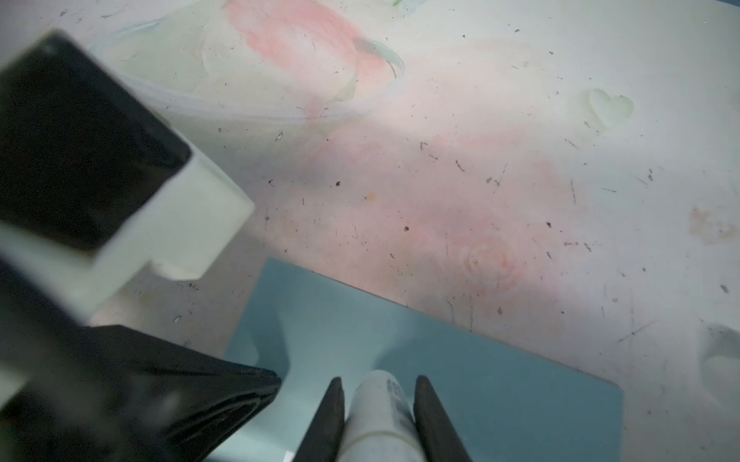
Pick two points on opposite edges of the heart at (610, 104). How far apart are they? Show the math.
Physical size ≈ 3.1 cm
Edges: (598, 89), (624, 121)
Apparent size = √((624 − 598)² + (121 − 89)²) = 41 px
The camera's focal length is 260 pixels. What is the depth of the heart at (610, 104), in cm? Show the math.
Depth = focal length × physical size ÷ apparent size = 260 × 3.1 ÷ 41 = 19.7 cm
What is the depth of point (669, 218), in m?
0.18
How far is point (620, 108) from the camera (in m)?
0.20
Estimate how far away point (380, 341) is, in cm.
15.5
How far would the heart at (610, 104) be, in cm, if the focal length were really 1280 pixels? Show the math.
Depth = focal length × physical size ÷ apparent size = 1280 × 3.1 ÷ 41 = 96.8 cm
